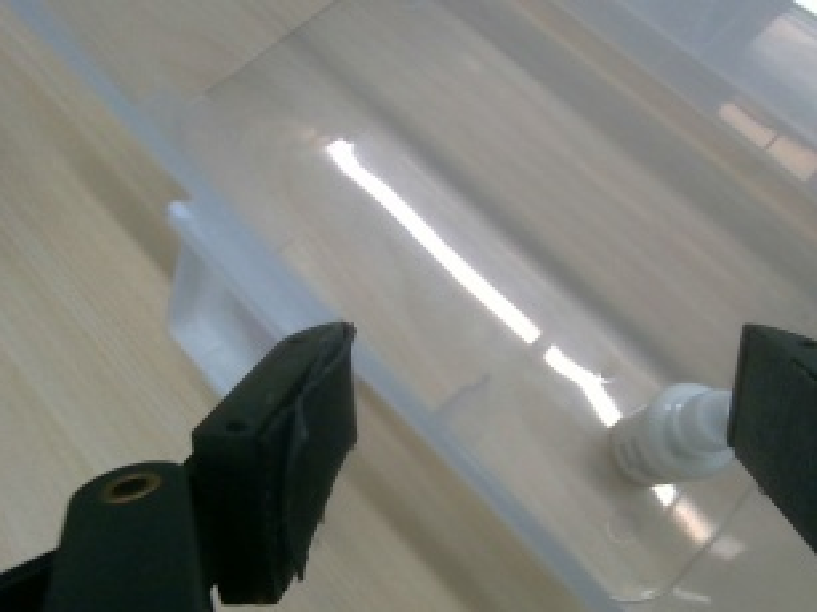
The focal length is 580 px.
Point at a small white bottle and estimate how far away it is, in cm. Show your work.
Position in the image: (671, 448)
Opposite edges: (666, 389), (681, 480)
Size in the image = sqrt((681 - 666)^2 + (480 - 389)^2) = 92 px
Physical size: about 2.9 cm
Depth = focal length * physical size / size in the image = 580 * 2.9 / 92 = 18.3 cm
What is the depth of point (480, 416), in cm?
23.4
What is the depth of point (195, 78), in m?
0.28
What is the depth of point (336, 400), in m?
0.09
